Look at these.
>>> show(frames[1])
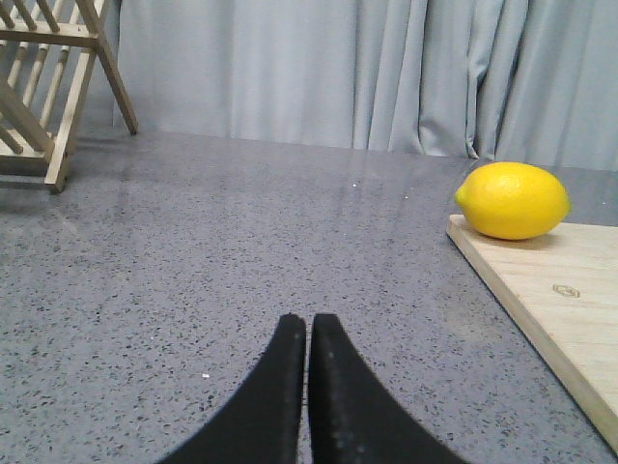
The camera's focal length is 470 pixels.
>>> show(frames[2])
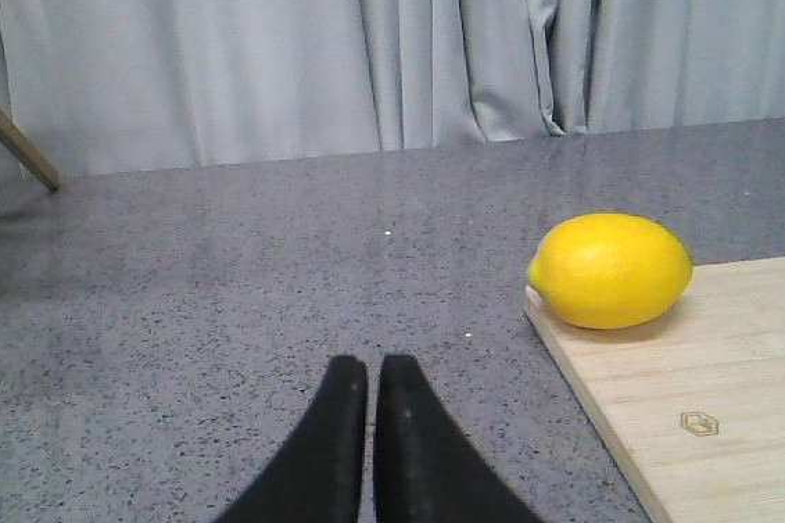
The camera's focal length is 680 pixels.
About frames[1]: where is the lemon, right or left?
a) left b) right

b) right

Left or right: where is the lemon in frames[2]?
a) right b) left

a) right

